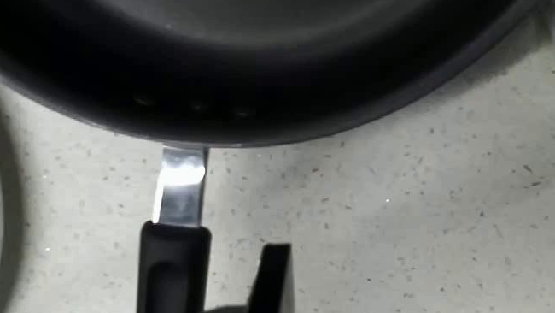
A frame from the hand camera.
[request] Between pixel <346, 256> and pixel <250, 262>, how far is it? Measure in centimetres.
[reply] approximately 4.8cm
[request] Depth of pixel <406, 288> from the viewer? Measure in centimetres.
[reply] approximately 30.7cm
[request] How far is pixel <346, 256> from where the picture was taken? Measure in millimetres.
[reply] approximately 306mm
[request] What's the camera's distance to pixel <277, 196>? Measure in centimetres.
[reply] approximately 30.1cm
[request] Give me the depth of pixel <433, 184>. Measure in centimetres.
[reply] approximately 28.8cm
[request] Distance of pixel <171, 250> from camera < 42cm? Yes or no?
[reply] yes
